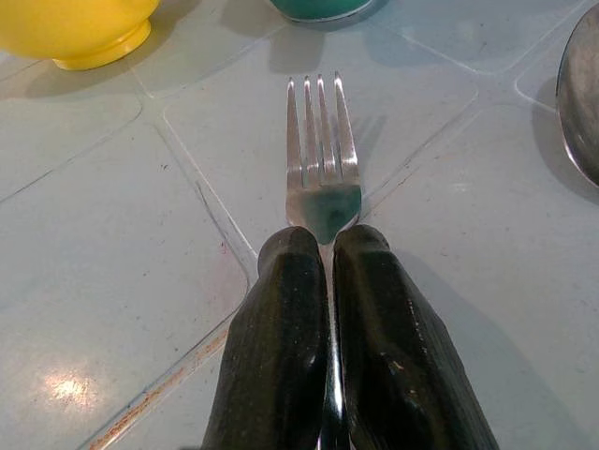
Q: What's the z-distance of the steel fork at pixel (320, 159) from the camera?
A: 12.9 cm
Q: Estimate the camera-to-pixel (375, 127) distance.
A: 13.5 cm
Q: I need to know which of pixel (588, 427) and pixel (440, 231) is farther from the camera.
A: pixel (440, 231)
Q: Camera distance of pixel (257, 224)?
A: 11.9 cm
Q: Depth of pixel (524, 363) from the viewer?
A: 8.3 cm
